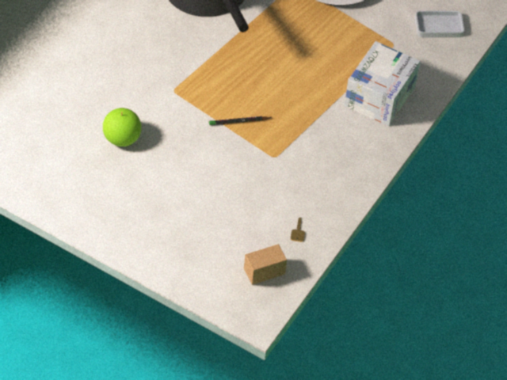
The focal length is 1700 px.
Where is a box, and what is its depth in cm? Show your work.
Position in the image: (264, 264)
Opposite edges: (244, 270), (285, 257)
Apparent span = √((285 − 244)² + (270 − 257)²) = 43 px
True span ≈ 8.6 cm
Distance = focal length × true span ÷ apparent span = 1700 × 8.6 ÷ 43 = 340.0 cm
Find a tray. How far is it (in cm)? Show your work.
Position in the image: (439, 24)
Opposite edges: (415, 23), (462, 24)
Apparent span = √((462 − 415)² + (24 − 23)²) = 47 px
True span ≈ 10.7 cm
Distance = focal length × true span ÷ apparent span = 1700 × 10.7 ÷ 47 = 387.0 cm
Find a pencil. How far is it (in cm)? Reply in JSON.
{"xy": [238, 120], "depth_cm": 359.4}
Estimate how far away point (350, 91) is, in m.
3.603
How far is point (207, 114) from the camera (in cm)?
361.1
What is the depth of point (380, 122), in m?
3.625
